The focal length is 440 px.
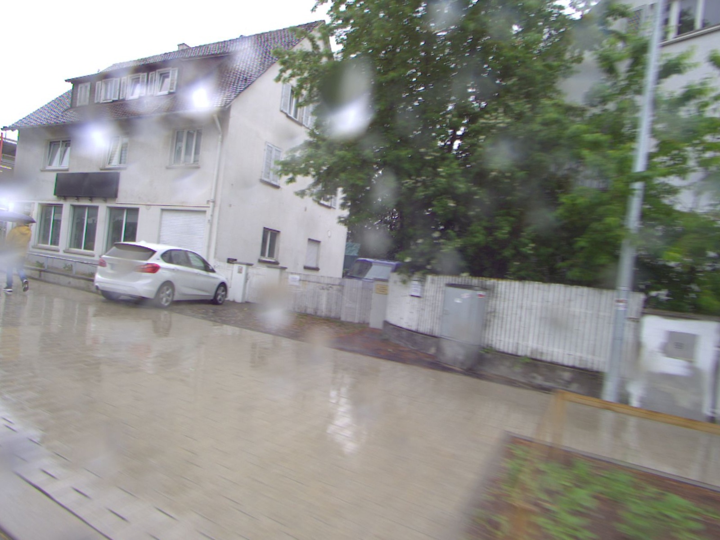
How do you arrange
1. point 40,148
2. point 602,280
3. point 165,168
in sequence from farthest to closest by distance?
1. point 40,148
2. point 165,168
3. point 602,280

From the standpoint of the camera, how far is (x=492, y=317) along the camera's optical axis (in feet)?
26.0

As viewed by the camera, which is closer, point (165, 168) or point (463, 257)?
point (463, 257)

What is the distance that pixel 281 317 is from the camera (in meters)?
12.2

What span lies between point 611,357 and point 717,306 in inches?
55.8

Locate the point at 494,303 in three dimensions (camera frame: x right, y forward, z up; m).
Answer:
(2.34, 7.94, -0.58)

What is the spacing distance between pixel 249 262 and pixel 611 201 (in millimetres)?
13007

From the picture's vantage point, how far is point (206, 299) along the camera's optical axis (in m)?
12.7

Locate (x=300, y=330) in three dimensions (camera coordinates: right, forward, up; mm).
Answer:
(-1379, 10213, -1363)

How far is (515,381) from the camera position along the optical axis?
7372mm

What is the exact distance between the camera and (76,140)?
1954 cm

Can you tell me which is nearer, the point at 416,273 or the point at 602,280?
the point at 602,280

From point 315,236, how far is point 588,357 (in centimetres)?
1553

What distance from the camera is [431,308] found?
9165mm

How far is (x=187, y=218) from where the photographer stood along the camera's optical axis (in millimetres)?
16178

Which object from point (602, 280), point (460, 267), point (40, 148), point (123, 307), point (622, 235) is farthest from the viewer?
point (40, 148)

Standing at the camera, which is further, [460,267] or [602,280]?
[460,267]

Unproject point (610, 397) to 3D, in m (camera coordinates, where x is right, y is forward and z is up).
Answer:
(3.43, 6.28, -1.69)

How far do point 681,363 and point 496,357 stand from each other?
8.15 feet

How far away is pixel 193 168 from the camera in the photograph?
16.0 m

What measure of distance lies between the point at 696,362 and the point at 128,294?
10.8 meters

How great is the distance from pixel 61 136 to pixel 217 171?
409 inches

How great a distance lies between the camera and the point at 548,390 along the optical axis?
23.1ft
